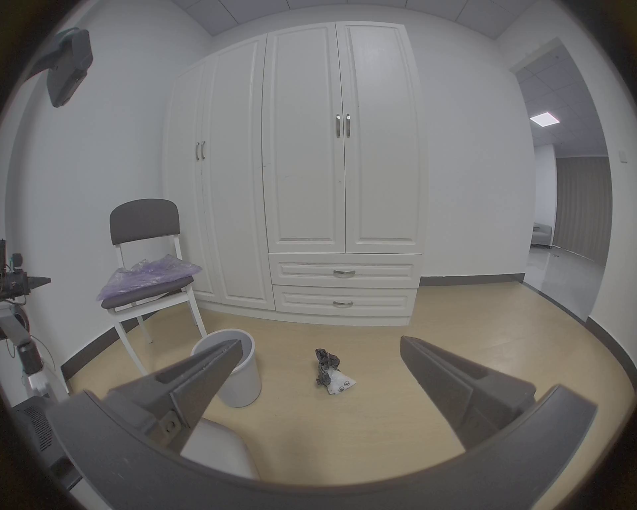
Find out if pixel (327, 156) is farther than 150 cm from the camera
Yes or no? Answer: no
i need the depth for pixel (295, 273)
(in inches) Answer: about 35.6 in
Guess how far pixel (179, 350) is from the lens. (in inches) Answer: about 27.6 in
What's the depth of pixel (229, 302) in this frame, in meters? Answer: about 1.041 m
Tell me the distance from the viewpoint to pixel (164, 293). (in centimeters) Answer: about 50.1 cm
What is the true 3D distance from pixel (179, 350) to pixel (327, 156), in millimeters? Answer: about 1256 mm
